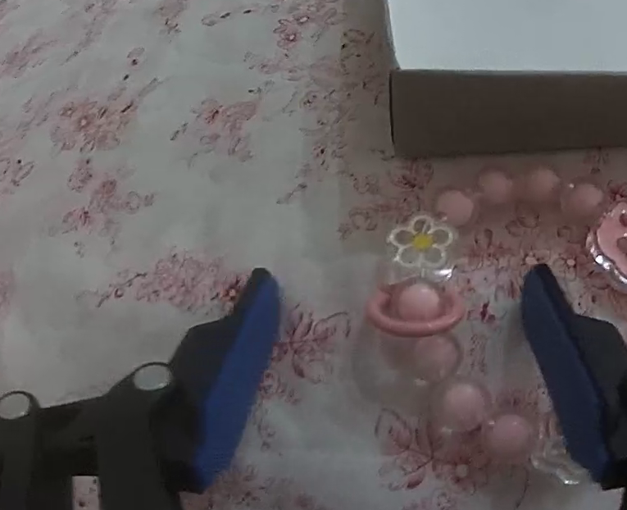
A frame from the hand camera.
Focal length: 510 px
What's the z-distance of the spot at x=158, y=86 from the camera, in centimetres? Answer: 17.8 centimetres.
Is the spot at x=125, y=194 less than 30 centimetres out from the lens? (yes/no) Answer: Yes.
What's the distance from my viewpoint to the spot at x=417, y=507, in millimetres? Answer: 102 millimetres.
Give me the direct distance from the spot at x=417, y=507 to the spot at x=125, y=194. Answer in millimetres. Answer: 123 millimetres.
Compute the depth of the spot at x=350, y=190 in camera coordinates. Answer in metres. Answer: 0.144 metres.
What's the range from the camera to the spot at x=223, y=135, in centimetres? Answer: 16.1 centimetres.
